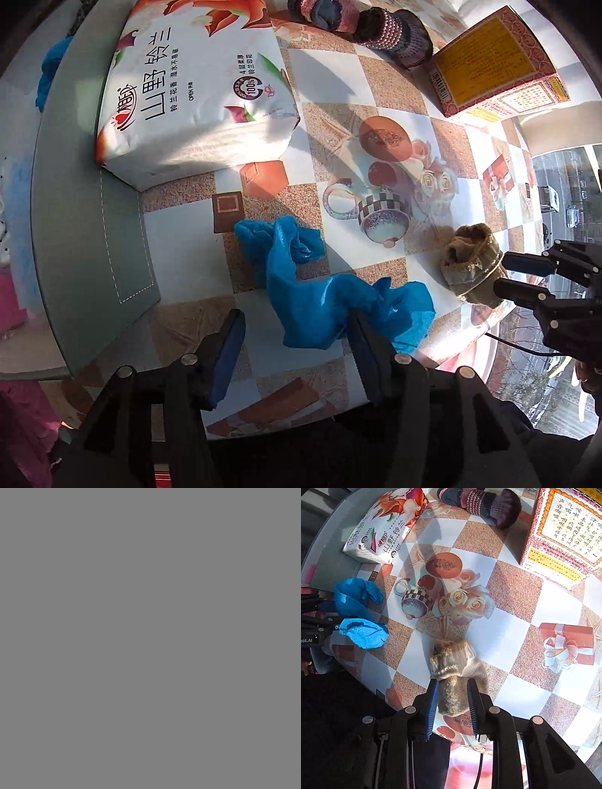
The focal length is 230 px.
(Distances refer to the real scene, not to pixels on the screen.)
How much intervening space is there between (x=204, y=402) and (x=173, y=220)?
0.361ft

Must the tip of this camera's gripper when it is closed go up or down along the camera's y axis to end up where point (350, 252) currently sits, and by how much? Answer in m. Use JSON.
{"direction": "up", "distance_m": 0.037}

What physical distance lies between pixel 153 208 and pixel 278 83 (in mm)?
107

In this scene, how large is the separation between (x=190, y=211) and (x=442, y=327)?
226 mm

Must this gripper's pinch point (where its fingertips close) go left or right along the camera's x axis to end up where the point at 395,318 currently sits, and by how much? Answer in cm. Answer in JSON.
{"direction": "right", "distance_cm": 5.5}

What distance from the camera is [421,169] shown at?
16.7cm

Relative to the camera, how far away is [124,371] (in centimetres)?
6.3

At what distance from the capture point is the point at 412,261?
0.552ft

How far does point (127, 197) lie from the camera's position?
0.327 feet

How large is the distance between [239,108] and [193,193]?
0.074 meters

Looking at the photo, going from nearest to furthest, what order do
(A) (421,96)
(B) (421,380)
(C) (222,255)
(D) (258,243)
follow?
(B) (421,380) → (D) (258,243) → (C) (222,255) → (A) (421,96)

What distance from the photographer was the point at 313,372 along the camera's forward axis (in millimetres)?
150

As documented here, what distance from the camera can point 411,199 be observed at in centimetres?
16.6

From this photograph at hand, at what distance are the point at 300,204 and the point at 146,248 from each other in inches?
4.05

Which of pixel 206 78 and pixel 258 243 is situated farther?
pixel 258 243

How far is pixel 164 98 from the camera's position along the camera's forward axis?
0.066m

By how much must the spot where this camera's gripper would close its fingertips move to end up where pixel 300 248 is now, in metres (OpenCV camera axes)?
(0.003, -0.039, 0.005)

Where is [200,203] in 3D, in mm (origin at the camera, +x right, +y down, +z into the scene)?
(-60, -34, 135)

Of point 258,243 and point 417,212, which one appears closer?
point 258,243

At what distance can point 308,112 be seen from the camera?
0.468 ft

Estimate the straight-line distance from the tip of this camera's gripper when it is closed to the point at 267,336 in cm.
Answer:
3.0

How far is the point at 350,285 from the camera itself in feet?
0.393

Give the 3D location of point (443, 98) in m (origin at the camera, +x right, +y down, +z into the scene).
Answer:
(0.154, -0.164, 0.161)

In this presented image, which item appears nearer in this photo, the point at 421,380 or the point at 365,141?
the point at 421,380

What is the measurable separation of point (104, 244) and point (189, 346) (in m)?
0.092

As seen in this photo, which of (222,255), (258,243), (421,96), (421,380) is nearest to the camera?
(421,380)

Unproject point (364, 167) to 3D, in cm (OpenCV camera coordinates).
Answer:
(5.0, -6.5, 15.5)
